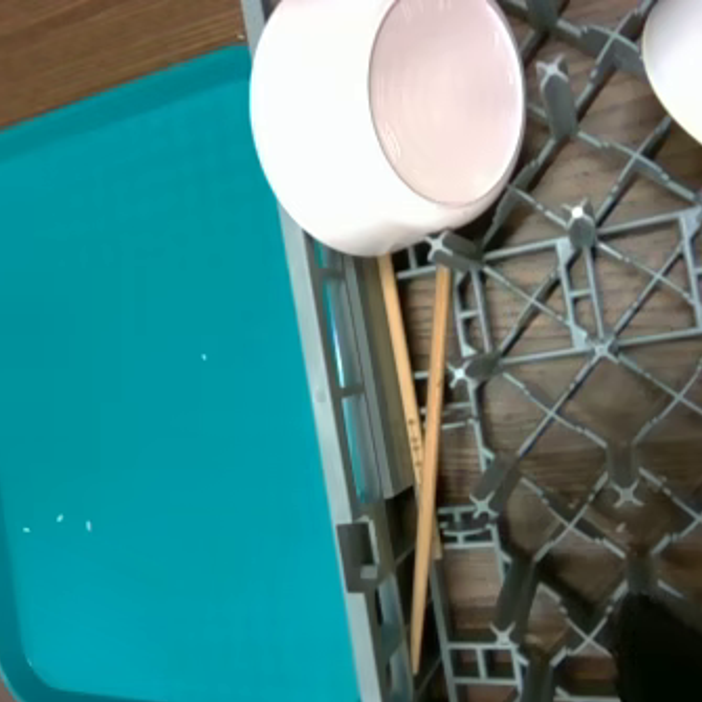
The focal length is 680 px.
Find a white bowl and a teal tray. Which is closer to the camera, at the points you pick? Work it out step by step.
White bowl: pixel (388, 76), depth ≈ 23.7 cm
Teal tray: pixel (168, 619), depth ≈ 44.5 cm
Compare the depths: 23.7 < 44.5
Closer: white bowl
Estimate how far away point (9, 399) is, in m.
0.49
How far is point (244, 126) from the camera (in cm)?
39.9
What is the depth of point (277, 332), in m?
0.40
